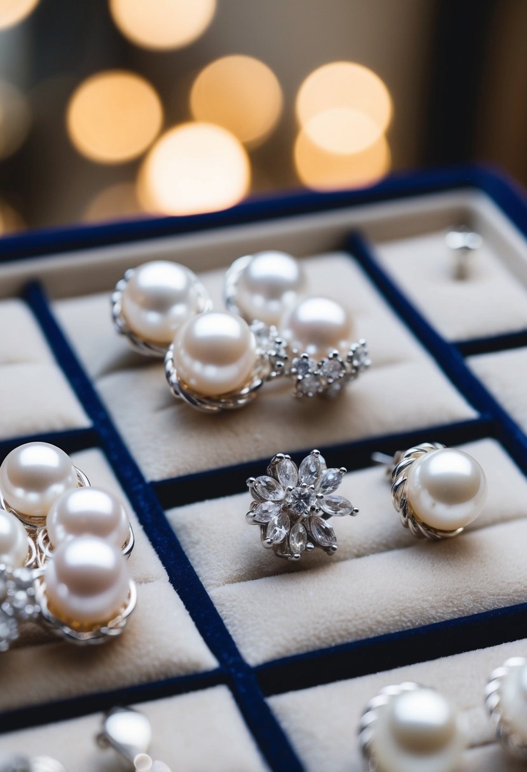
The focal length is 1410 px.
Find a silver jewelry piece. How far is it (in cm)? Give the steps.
Pixel: (297, 506)
Opposite edges: (283, 557), (313, 450)
Apparent size = sqrt((313 - 283)^2 + (557 - 450)^2) = 111 px
Actual size: about 1.3 cm
Depth = focal length * actual size / apparent size = 1410 * 1.3 / 111 = 16.5 cm
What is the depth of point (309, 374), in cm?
18.3
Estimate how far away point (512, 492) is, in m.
0.177
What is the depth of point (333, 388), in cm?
18.4
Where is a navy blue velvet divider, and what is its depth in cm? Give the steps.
Pixel: (332, 456)
Opposite edges: (156, 492), (492, 423)
Apparent size = sqrt((492 - 156)^2 + (492 - 423)^2) = 343 px
Actual size: about 4.4 cm
Depth = focal length * actual size / apparent size = 1410 * 4.4 / 343 = 18.1 cm
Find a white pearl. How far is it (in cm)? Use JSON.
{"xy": [86, 581], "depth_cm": 15.0}
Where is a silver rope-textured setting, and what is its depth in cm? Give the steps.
Pixel: (402, 493)
Opposite edges: (405, 451), (423, 537)
Apparent size = sqrt((423 - 405)^2 + (537 - 451)^2) = 88 px
Actual size: about 1.1 cm
Depth = focal length * actual size / apparent size = 1410 * 1.1 / 88 = 17.6 cm
